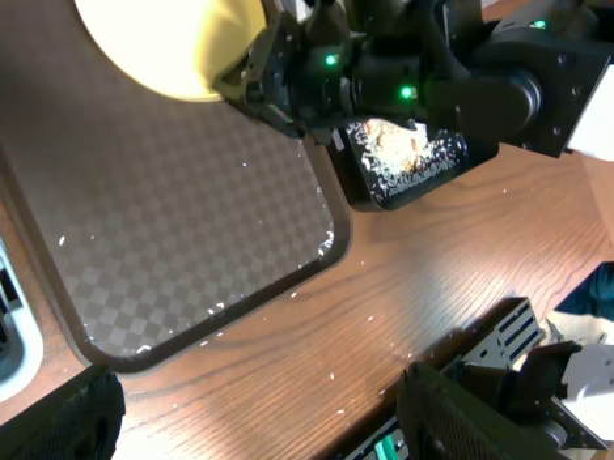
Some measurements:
What planar nudge makes the fingers point straight at the yellow plate at x=170, y=39? Use millimetres. Format: JSON Use signs: + is right and down.
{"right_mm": -78, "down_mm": -63}

Along the direction of approach, how far does the yellow plate at x=170, y=39 lie ahead of the tips? Use millimetres. Format: JSON
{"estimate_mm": 362}

